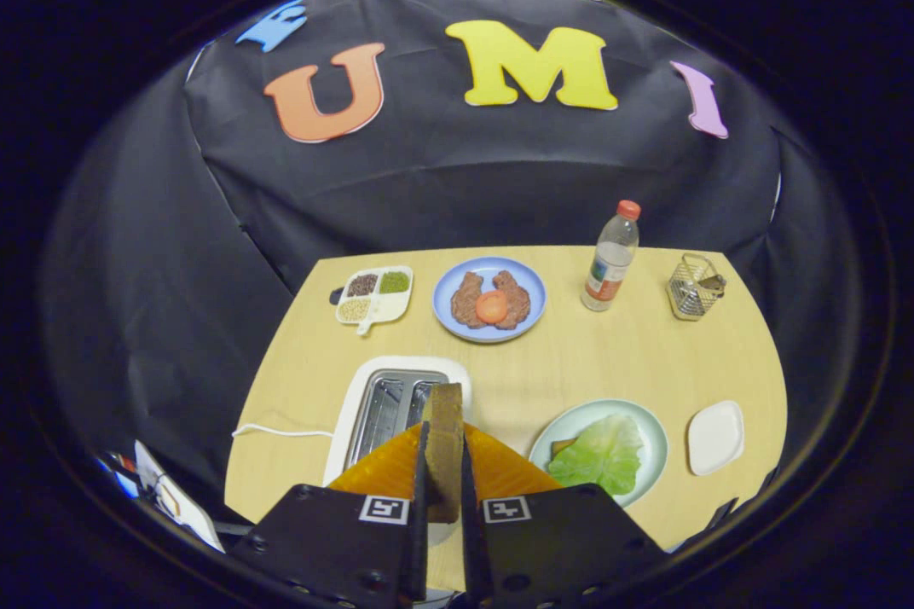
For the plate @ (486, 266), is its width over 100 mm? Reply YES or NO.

YES

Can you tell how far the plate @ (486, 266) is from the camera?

about 0.546 m

